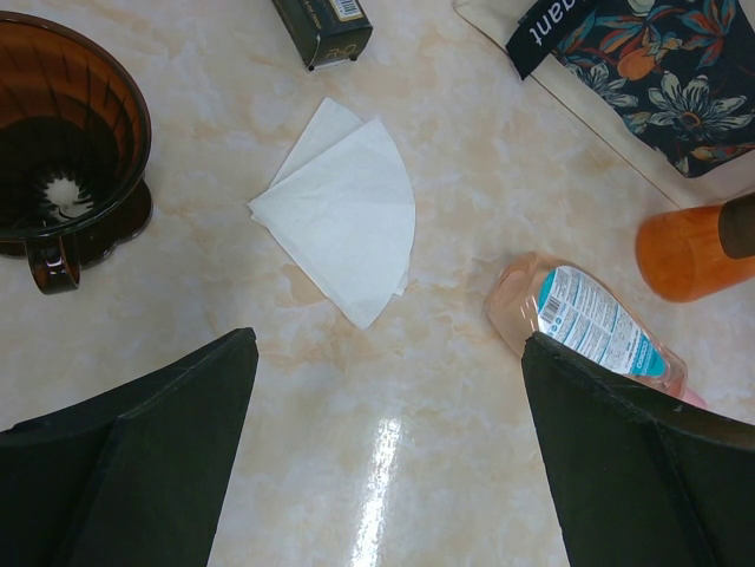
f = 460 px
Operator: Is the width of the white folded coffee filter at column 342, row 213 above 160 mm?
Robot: No
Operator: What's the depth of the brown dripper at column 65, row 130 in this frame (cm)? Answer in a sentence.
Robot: The depth of the brown dripper at column 65, row 130 is 25 cm.
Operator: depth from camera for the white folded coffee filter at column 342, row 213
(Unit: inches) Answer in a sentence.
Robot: The camera is separated from the white folded coffee filter at column 342, row 213 by 13 in.
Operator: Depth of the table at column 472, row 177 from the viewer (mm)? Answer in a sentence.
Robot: The range from the camera to the table at column 472, row 177 is 385 mm.
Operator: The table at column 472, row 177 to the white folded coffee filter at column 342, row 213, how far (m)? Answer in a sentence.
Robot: A straight line from the table at column 472, row 177 to the white folded coffee filter at column 342, row 213 would be 0.13 m long.
